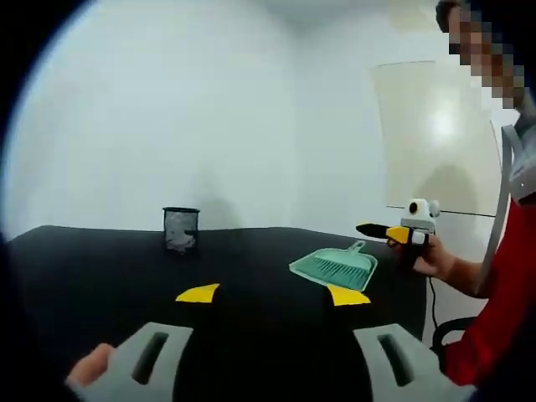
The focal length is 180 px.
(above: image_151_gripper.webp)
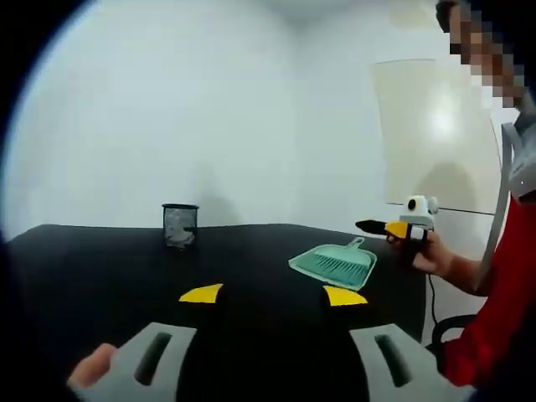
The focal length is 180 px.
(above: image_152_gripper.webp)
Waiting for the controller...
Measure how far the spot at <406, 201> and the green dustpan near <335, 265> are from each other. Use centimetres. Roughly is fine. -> The distance separating the spot at <406, 201> and the green dustpan near <335, 265> is roughly 22 cm.
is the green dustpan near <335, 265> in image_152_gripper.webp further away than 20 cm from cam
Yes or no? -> yes
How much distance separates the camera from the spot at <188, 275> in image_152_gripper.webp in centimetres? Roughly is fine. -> The z-distance from the camera to the spot at <188, 275> in image_152_gripper.webp is 23 cm.
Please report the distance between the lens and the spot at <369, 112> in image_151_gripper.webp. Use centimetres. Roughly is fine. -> The camera is separated from the spot at <369, 112> in image_151_gripper.webp by 66 cm.
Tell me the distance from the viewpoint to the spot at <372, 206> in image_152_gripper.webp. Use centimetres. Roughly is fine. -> The spot at <372, 206> in image_152_gripper.webp is at a depth of 67 cm.
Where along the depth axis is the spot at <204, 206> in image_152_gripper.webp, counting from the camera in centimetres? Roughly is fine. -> The distance from the camera to the spot at <204, 206> in image_152_gripper.webp comes out to 66 cm.
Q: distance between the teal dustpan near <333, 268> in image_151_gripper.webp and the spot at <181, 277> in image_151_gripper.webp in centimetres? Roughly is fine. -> The actual distance between the teal dustpan near <333, 268> in image_151_gripper.webp and the spot at <181, 277> in image_151_gripper.webp is close to 27 cm.
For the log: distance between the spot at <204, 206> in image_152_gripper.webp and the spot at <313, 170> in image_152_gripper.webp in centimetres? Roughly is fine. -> A straight line from the spot at <204, 206> in image_152_gripper.webp to the spot at <313, 170> in image_152_gripper.webp would be 56 cm long.
